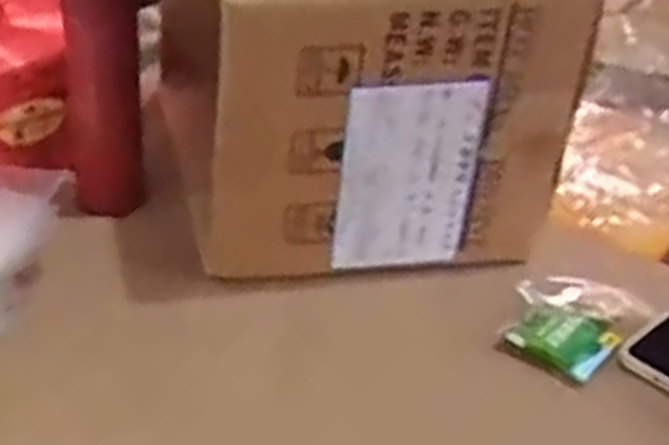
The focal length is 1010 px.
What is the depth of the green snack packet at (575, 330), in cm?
80.0
